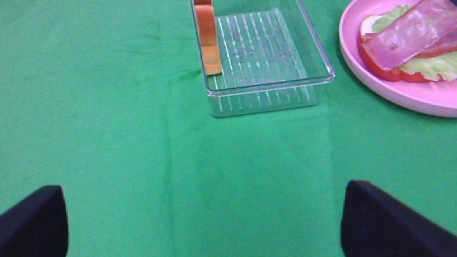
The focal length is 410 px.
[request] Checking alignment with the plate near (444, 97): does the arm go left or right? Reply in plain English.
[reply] For alignment with the plate, the direction of travel is right.
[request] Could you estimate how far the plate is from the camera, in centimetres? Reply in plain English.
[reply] The depth of the plate is 44.1 cm.
